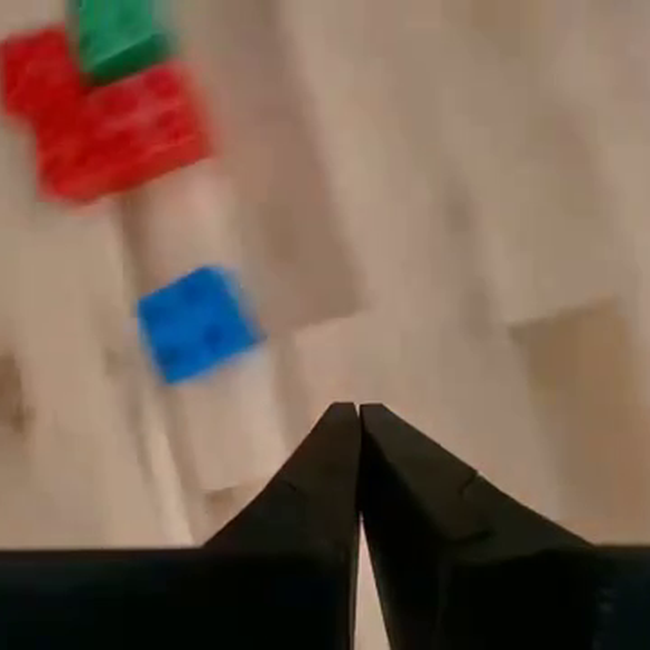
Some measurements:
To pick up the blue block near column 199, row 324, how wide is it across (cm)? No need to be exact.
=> 4 cm
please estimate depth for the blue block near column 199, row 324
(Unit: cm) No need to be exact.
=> 21 cm
